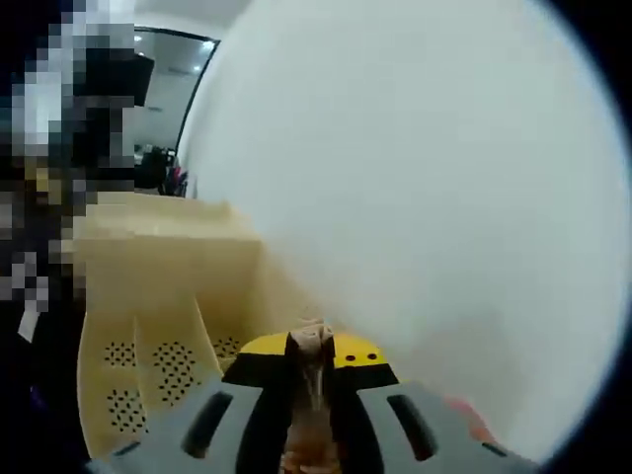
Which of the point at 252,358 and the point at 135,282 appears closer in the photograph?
the point at 252,358

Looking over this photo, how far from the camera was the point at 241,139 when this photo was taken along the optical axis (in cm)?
31.9

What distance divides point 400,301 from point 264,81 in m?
0.38

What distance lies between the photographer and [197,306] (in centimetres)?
15.9

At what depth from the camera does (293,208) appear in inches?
7.69

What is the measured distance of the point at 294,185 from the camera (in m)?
0.20

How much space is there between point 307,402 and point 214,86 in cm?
112.5

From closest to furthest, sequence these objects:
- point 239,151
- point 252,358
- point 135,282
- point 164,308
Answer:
point 252,358 → point 135,282 → point 164,308 → point 239,151

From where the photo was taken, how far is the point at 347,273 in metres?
0.15

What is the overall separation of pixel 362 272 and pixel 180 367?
8.59 inches

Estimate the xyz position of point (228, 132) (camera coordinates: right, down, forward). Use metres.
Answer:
(-0.182, -0.224, 0.387)

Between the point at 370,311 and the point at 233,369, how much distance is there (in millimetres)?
95

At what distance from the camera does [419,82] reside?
0.10 meters

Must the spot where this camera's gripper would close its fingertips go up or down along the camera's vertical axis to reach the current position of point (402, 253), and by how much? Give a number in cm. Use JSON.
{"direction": "up", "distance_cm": 4.5}

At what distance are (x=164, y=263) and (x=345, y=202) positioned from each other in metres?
0.18

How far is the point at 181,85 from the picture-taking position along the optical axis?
1.58 metres

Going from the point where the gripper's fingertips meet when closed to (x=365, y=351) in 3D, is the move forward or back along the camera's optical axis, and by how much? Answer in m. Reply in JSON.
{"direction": "back", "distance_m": 0.046}

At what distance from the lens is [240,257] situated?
0.22 m

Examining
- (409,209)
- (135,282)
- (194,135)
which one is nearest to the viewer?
(409,209)

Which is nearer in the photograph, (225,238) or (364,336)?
(364,336)

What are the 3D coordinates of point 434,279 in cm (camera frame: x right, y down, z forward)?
(6.6, 2.4, 10.0)

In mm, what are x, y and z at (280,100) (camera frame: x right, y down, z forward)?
(-42, -179, 231)

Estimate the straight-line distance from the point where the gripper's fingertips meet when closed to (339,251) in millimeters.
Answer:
52

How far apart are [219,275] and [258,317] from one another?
2.75 inches

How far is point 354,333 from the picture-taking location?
0.14m

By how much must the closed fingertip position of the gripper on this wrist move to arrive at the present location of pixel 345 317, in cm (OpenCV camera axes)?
(1.2, 0.3, 1.5)

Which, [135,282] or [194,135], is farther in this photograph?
[194,135]
